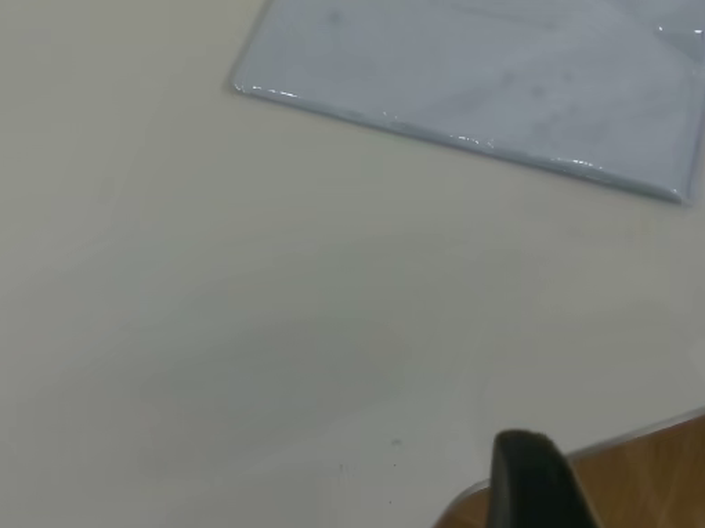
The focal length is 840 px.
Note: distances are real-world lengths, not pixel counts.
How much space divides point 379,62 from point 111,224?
0.22m

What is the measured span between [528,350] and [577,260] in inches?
2.74

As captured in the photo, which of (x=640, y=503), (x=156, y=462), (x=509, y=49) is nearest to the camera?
(x=156, y=462)

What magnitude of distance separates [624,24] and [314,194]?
255 millimetres

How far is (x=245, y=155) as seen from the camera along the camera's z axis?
576mm

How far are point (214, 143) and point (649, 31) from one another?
313 mm

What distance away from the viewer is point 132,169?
0.57 metres

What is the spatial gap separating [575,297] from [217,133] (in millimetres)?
262

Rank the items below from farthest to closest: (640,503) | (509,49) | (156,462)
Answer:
1. (640,503)
2. (509,49)
3. (156,462)

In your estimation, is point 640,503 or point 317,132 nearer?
point 317,132

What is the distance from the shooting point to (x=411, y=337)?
0.51 m

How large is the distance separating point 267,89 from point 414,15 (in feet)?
0.40

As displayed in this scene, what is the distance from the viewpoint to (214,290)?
20.72 inches

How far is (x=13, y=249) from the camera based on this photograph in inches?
21.44

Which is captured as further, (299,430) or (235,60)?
(235,60)

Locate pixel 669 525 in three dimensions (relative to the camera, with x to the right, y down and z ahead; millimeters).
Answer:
(422, 350, 1139)

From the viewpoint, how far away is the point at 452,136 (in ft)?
1.89

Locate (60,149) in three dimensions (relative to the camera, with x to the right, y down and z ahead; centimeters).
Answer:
(-20.1, -7.8, 58.2)

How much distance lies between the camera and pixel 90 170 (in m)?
0.57

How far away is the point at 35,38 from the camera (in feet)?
2.08

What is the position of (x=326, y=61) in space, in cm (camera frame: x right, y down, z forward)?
(-1.8, -14.5, 61.2)

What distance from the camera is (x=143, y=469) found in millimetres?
473

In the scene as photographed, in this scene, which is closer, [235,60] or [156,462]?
[156,462]
